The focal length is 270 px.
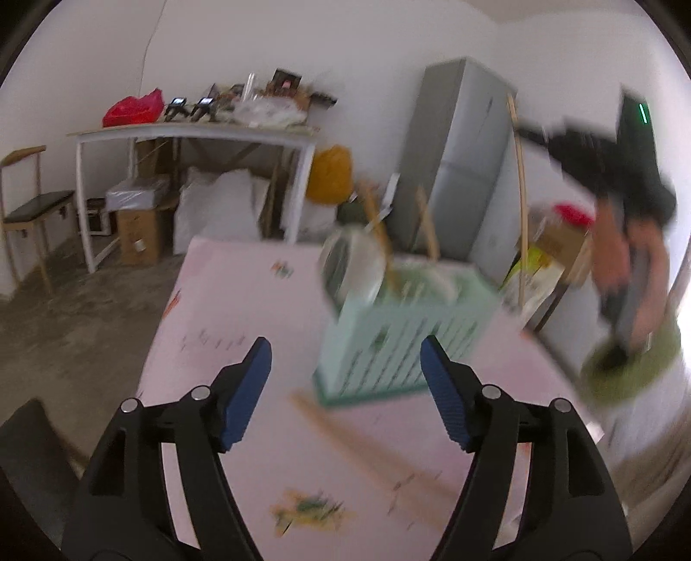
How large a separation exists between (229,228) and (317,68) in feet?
4.76

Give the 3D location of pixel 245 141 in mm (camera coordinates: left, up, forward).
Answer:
(733, 964, 1624)

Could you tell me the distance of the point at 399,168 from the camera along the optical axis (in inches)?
85.00

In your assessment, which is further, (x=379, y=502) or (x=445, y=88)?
(x=445, y=88)

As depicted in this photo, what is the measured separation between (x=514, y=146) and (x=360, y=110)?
1.27m

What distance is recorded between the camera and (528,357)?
0.39 metres

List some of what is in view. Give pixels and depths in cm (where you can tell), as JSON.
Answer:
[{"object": "mint green slatted basket", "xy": [402, 341], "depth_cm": 22.6}, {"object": "green mat", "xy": [631, 367]}, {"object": "pink table", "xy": [259, 311], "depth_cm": 35.1}, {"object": "metal strainer", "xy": [352, 268], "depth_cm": 23.0}]

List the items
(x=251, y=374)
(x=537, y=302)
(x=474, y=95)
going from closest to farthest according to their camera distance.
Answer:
(x=251, y=374)
(x=537, y=302)
(x=474, y=95)

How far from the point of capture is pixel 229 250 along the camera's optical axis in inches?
18.55

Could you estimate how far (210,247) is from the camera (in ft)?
1.53

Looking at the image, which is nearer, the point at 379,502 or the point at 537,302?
the point at 379,502

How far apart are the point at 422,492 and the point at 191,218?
56.25 inches

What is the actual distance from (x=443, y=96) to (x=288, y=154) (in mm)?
1232

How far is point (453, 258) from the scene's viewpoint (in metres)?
2.11

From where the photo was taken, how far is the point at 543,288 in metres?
1.05

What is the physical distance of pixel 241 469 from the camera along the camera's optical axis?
164mm

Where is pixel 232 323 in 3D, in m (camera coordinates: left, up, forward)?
(0.148, -0.061, 0.316)

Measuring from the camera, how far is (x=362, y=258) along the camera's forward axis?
0.23m
